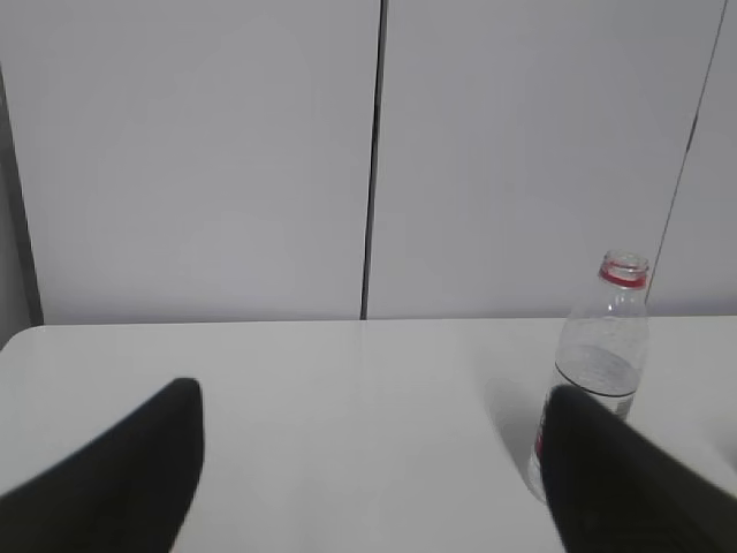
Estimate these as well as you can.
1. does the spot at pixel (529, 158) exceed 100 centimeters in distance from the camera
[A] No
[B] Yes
A
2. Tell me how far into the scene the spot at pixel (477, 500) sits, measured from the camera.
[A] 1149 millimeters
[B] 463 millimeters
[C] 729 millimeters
B
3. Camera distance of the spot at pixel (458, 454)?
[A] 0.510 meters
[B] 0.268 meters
A
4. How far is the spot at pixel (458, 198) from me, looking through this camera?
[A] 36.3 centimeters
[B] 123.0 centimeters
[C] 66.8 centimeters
C
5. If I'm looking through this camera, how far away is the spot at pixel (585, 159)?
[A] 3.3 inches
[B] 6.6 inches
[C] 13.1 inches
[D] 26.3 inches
D
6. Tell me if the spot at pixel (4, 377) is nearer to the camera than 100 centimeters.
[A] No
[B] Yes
B
